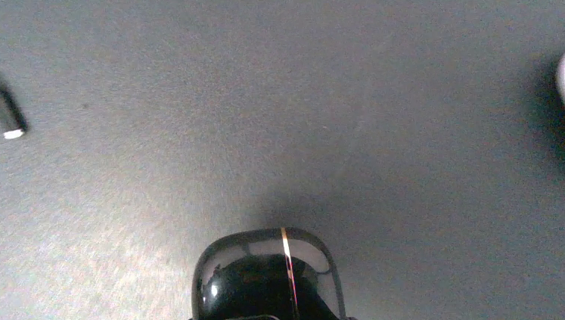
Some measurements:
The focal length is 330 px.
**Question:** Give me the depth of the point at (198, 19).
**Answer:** 5.4 inches from the camera.

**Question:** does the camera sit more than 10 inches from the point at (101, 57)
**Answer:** nope

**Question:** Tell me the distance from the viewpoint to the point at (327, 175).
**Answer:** Roughly 5.4 inches.

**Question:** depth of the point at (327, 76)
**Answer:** It's about 5.5 inches away.

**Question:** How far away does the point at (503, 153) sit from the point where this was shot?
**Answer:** Estimated at 5.7 inches.

